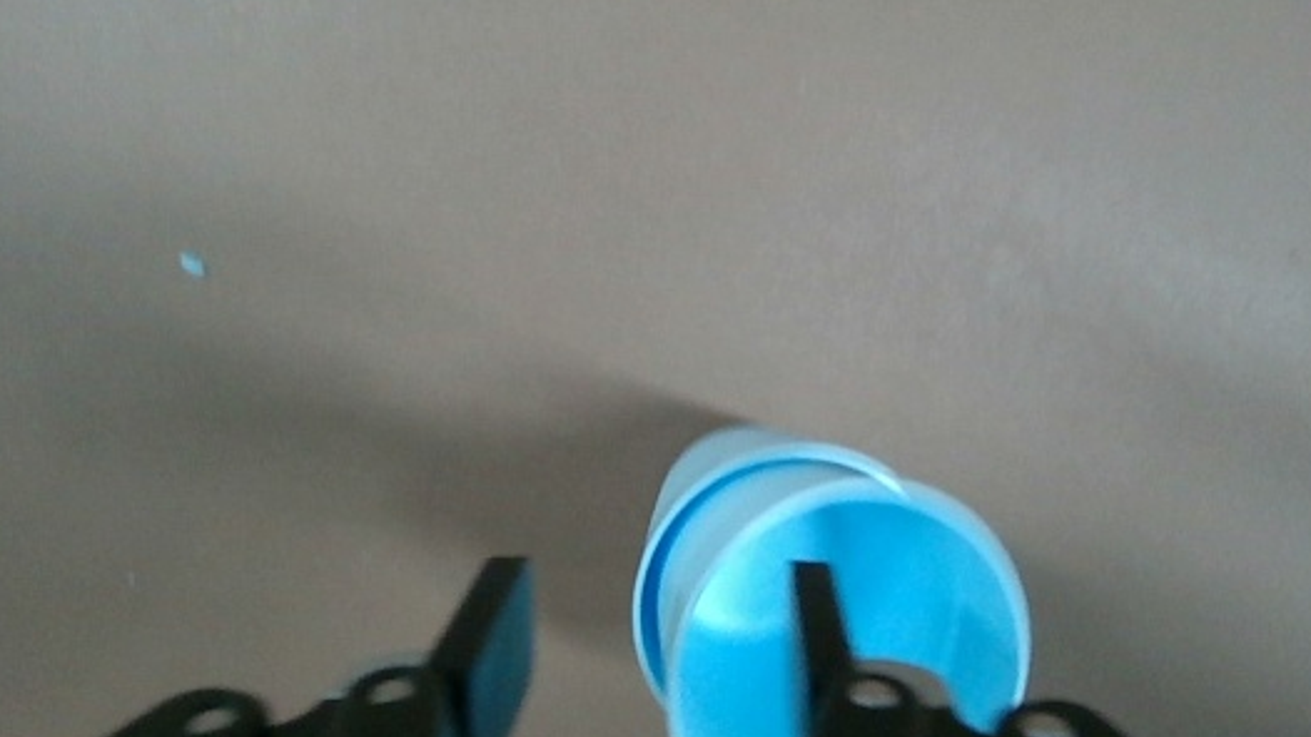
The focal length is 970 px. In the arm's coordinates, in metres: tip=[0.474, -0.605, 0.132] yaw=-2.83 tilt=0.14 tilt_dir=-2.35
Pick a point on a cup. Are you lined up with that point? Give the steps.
Cup: at (756, 501)
Spot straight below the gripper: (631, 473)
Offset right in the image ~ 0.025 m
Offset up in the image ~ 0.012 m (as if seen from straight overhead; perspective puts the point's pixel below the landing spot)
Image right, in the arm's axes = (cos(yaw), sin(yaw)) = (cos(-2.83), sin(-2.83)) = (-0.952, -0.307)
Image up, in the arm's axes = (-sin(yaw), cos(yaw)) = (0.307, -0.952)
Move = offset right * image right + offset up * image up = 0.025 * (-0.952, -0.307) + 0.012 * (0.307, -0.952) = (-0.020, -0.019) m
Goal = tip + move = (0.474, -0.605) + (-0.020, -0.019) = (0.454, -0.624) m
Length of the move = sqrt((-0.020)**2 + (-0.019)**2) = 0.028 m
Lined up (within 0.02 m)? 0.028 >= 0.02, so no
